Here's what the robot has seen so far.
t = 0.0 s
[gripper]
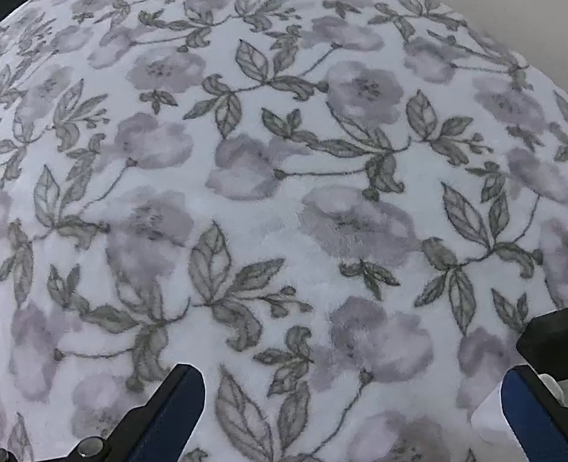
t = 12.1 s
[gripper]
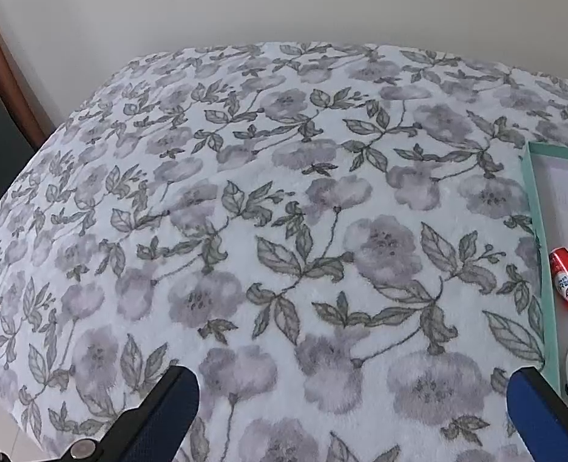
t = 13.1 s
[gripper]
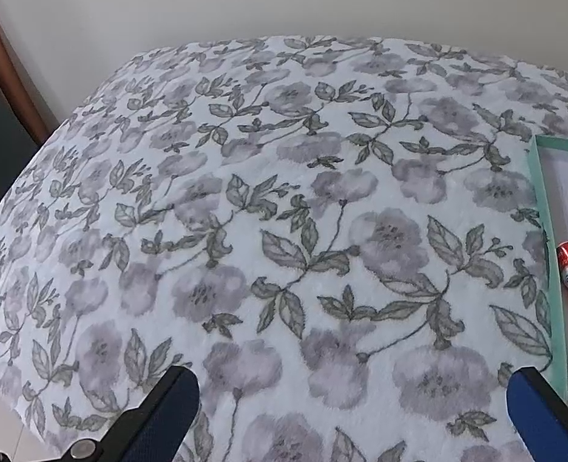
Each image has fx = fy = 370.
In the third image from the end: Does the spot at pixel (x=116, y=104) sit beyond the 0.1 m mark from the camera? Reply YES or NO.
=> YES
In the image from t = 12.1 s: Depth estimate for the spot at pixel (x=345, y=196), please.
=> approximately 0.368 m
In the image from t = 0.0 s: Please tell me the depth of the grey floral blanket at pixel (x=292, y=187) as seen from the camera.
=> approximately 0.246 m
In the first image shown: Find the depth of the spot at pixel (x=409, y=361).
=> approximately 0.201 m
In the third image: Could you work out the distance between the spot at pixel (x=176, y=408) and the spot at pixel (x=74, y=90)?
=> approximately 1.346 m
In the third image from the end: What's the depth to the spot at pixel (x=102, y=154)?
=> approximately 0.260 m
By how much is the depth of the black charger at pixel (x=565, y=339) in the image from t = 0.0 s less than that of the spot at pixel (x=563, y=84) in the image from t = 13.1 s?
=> 0.239 m
